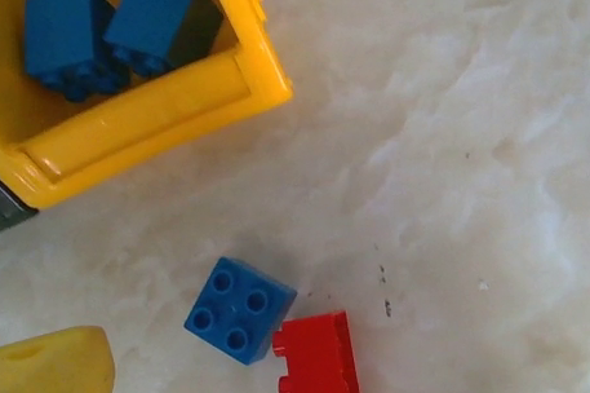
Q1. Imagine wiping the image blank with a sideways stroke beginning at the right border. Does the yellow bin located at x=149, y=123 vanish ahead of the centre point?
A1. no

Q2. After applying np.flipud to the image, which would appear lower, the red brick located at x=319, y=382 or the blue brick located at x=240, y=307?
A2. the blue brick

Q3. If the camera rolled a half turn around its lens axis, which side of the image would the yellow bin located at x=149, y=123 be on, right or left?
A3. right

